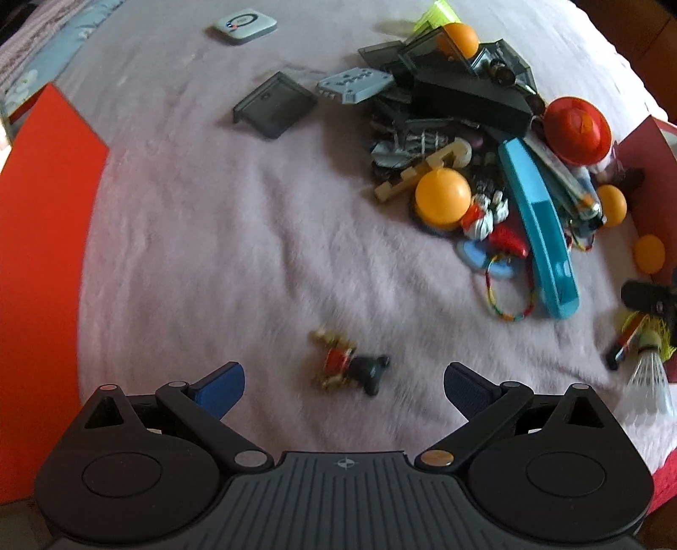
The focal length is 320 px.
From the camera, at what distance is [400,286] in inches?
8.30

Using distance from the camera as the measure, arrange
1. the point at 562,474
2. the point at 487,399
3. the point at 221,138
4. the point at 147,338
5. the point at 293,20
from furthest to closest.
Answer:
the point at 293,20
the point at 221,138
the point at 147,338
the point at 487,399
the point at 562,474

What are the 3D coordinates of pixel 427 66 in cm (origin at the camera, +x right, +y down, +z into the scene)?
(6.9, -18.7, 20.9)

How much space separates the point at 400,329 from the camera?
20.4 cm

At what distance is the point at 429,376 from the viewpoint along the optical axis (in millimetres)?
197

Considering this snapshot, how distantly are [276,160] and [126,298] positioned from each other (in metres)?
0.162

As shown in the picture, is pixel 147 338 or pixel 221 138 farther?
pixel 221 138

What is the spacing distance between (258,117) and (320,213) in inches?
4.23

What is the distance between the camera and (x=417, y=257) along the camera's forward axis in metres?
0.216

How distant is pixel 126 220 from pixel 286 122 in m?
0.162

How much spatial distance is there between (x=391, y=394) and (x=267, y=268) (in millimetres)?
118

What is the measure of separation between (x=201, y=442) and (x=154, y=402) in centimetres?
3.0

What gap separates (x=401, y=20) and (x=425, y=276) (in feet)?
1.171

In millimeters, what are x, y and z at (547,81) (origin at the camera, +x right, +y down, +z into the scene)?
(265, -275, 283)

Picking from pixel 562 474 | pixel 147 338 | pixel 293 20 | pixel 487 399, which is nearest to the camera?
pixel 562 474

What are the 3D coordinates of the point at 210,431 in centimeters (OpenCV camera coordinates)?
(-3.4, 3.6, 6.8)

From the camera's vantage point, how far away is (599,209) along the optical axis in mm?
199

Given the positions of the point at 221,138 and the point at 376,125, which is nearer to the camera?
the point at 376,125

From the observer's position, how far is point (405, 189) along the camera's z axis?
0.225 meters

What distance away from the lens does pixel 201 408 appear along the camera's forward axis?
79 mm

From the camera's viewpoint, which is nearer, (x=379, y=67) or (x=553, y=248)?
(x=553, y=248)

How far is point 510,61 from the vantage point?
234 mm

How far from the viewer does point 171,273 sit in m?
0.209
